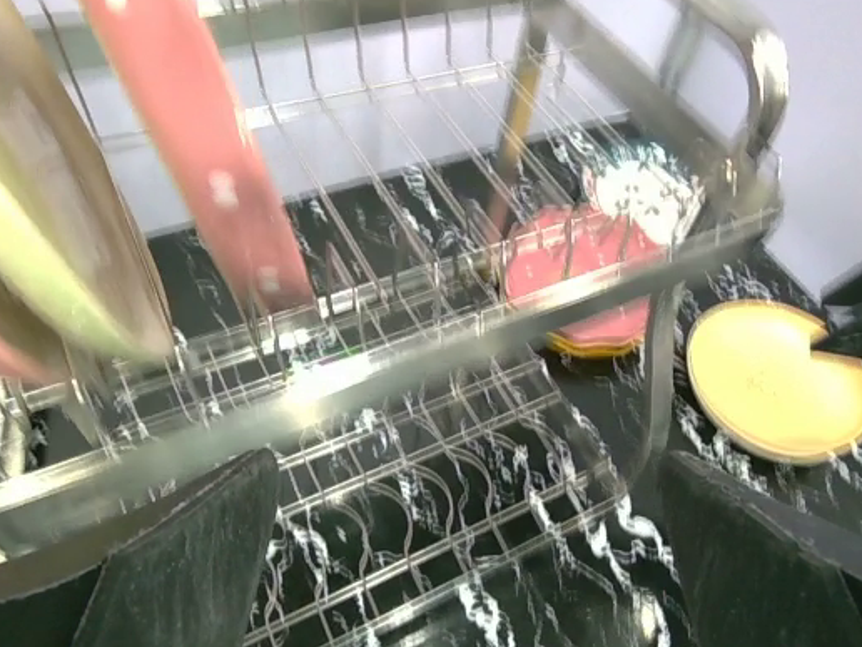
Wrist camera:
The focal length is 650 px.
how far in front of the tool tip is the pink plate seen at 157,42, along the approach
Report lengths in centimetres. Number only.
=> 8.4
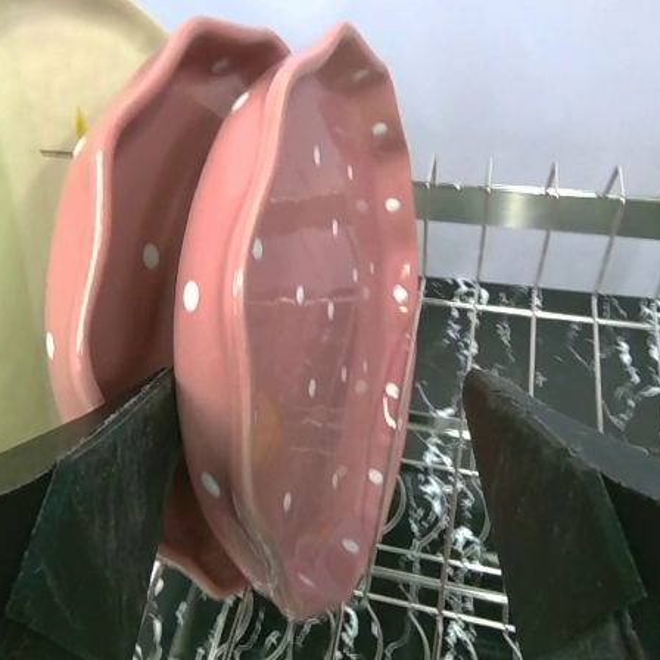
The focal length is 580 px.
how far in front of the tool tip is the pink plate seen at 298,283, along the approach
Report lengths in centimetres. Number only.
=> 3.3
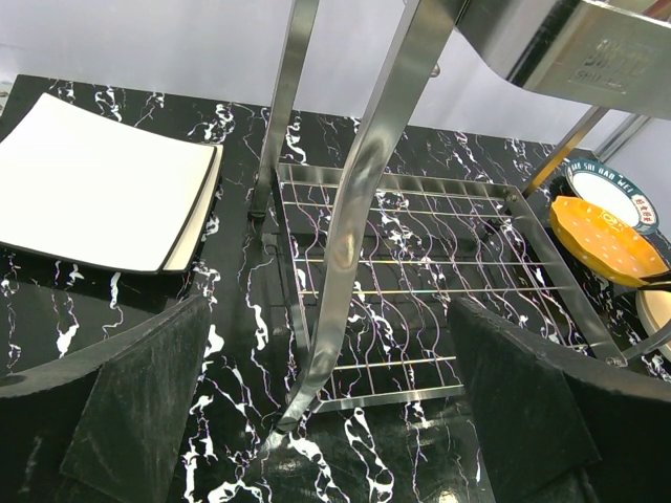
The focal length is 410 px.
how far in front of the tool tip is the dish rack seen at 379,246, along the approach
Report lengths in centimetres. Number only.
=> 28.7
